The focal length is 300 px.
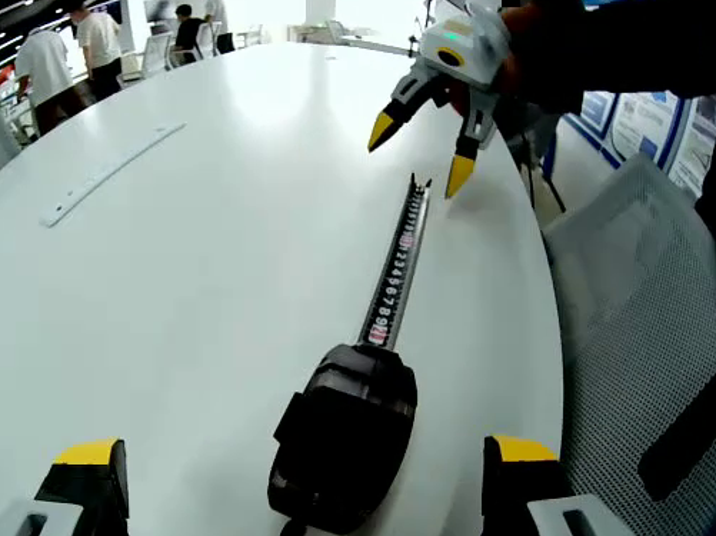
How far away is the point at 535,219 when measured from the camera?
36.8 cm

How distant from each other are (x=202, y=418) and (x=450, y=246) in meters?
0.26

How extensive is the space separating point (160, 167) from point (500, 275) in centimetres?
42.4

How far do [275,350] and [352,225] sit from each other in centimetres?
14.5

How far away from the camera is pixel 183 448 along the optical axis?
0.14 metres

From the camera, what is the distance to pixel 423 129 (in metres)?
0.51

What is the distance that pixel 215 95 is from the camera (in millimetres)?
548

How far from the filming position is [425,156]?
1.381 feet

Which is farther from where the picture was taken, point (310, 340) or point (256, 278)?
point (256, 278)

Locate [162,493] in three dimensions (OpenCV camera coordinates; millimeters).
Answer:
(-110, 130, 111)

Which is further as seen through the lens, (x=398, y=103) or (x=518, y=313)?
(x=398, y=103)

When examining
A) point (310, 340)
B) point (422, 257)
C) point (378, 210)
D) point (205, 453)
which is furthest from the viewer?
point (378, 210)

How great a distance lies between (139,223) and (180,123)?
0.941ft

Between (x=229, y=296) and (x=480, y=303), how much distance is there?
0.680ft

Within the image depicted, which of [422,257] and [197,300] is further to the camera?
[422,257]

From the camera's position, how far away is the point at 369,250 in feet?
0.88

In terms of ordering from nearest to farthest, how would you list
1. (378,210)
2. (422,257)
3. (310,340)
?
(310,340)
(422,257)
(378,210)

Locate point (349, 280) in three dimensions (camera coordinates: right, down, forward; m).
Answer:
(-0.007, 0.010, 0.241)

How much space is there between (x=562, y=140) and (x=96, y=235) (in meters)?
3.36

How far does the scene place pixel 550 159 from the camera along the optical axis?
2.41m

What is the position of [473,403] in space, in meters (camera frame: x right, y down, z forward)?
(0.084, 0.092, 0.187)

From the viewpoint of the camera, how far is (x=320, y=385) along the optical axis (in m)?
0.10

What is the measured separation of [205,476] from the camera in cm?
12.7
